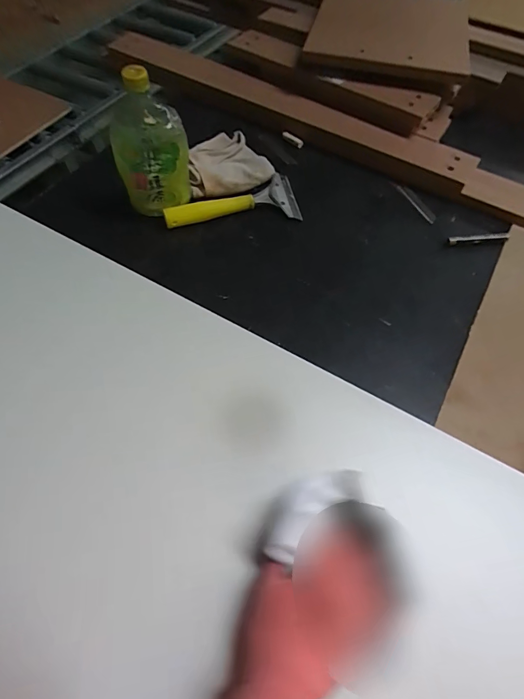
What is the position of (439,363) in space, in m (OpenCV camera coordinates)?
(0.225, 0.018, 0.483)

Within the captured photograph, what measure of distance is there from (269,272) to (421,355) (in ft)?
0.77

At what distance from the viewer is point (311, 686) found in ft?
0.87

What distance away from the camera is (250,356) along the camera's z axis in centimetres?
48.1

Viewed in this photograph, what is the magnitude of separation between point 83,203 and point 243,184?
25.5cm

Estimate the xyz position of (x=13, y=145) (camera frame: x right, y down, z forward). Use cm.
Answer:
(-92.0, -75.5, 141.1)

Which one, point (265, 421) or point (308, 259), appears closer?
point (265, 421)

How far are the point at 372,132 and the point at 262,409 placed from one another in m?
0.55

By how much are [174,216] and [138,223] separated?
6.3 cm

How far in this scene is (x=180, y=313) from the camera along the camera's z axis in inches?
20.16

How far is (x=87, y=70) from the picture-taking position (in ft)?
5.55

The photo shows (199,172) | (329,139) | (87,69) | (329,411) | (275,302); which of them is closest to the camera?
(329,411)

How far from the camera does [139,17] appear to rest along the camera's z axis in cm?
193.5

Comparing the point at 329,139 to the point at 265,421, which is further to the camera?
the point at 329,139

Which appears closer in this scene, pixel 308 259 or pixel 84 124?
pixel 308 259

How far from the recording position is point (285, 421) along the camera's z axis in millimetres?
455

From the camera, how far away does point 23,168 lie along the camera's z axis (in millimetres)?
1434

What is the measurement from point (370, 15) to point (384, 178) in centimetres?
45.1

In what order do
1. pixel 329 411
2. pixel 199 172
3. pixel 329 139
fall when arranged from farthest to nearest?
1. pixel 329 139
2. pixel 199 172
3. pixel 329 411

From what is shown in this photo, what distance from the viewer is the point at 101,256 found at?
21.04 inches

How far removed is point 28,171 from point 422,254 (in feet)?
4.90

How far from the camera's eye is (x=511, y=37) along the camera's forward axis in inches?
29.02

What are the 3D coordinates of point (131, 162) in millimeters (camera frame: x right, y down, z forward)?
(-174, -250, 508)
